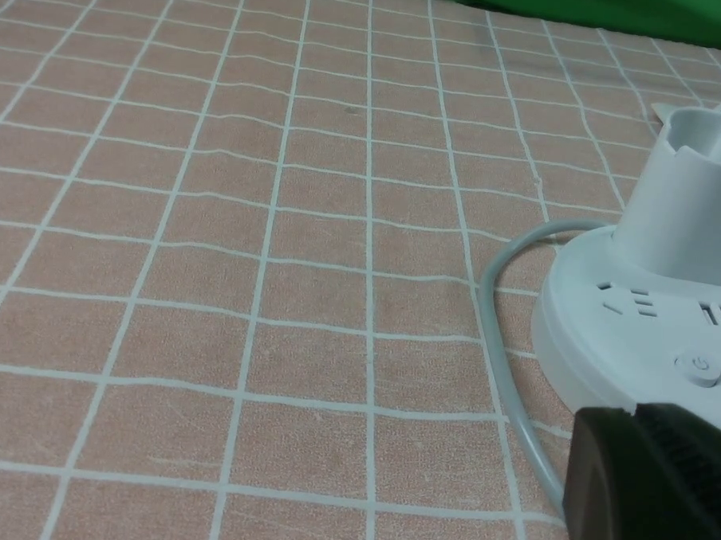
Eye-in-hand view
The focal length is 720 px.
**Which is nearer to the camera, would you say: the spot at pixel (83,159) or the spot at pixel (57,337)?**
The spot at pixel (57,337)

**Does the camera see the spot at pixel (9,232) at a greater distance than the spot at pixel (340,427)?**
Yes

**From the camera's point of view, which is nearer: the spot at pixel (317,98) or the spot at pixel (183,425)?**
The spot at pixel (183,425)

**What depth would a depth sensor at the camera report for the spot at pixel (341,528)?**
0.230 meters

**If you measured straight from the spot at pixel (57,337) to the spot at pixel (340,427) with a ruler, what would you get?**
0.113 meters

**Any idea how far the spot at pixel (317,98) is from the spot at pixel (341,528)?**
0.295 meters

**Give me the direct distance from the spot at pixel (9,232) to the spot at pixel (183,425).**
0.132 meters

